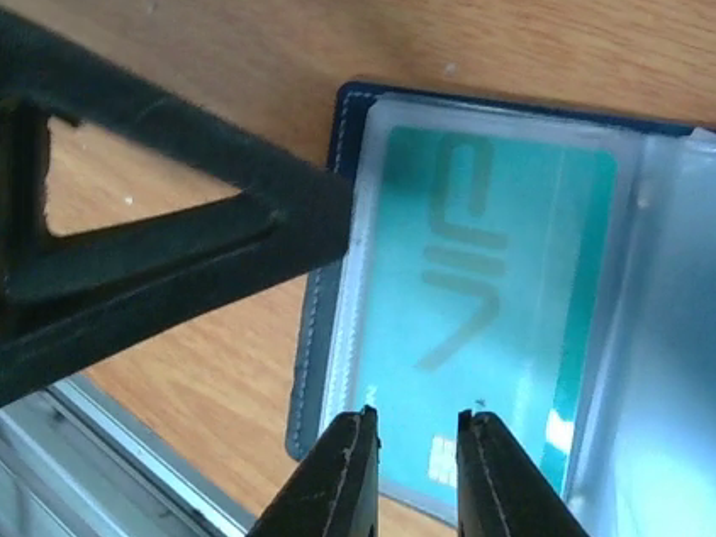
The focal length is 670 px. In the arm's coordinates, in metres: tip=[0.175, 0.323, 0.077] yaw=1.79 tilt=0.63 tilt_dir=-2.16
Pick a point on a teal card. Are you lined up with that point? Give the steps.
Teal card: at (486, 268)
Spot straight below the gripper: (530, 364)
Offset right in the picture ≈ -0.011 m
Offset up in the picture ≈ 0.021 m
Picture right, in the arm's axes = (cos(yaw), sin(yaw)) = (cos(1.79), sin(1.79)) = (-0.217, 0.976)
Picture up, in the arm's axes = (-sin(yaw), cos(yaw)) = (-0.976, -0.217)
Move = offset right · picture right + offset up · picture up = -0.011 · (-0.217, 0.976) + 0.021 · (-0.976, -0.217) = (-0.018, -0.015) m
New position = tip + move = (0.175, 0.323) + (-0.018, -0.015) = (0.157, 0.308) m
Distance to move = √((-0.018)² + (-0.015)²) = 0.023 m
Lined up (within 0.02 m)? 0.023 ≥ 0.02, so no
